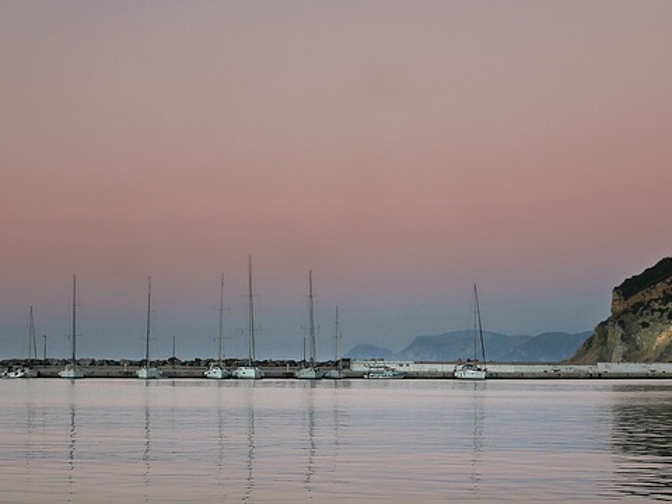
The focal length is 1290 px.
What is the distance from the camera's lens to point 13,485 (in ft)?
125

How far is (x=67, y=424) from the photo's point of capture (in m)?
71.4

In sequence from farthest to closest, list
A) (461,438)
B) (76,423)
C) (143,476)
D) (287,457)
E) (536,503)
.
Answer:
(76,423)
(461,438)
(287,457)
(143,476)
(536,503)

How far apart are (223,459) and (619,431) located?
2375 centimetres

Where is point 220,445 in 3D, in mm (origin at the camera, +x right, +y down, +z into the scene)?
(-4865, 8174, 54503)

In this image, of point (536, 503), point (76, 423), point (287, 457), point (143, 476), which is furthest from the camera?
point (76, 423)

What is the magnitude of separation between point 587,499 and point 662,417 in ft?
145

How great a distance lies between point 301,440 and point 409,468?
1567 centimetres

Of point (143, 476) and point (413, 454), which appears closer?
point (143, 476)

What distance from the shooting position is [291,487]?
122ft

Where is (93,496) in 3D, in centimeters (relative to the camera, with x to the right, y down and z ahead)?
(-658, 663, 3517)

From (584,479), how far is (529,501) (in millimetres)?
5773

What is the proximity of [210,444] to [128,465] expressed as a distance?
1113cm

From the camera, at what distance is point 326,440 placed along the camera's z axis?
58.5 meters

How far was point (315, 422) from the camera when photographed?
75439mm

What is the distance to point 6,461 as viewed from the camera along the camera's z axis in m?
46.2

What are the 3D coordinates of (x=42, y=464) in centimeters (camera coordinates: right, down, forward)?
(-1020, 738, 4515)

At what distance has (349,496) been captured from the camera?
35.3m

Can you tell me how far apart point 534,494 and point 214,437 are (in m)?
27.4

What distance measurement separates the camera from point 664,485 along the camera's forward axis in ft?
121

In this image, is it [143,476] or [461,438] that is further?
[461,438]

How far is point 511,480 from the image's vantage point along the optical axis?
128 ft

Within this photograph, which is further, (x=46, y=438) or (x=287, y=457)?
(x=46, y=438)
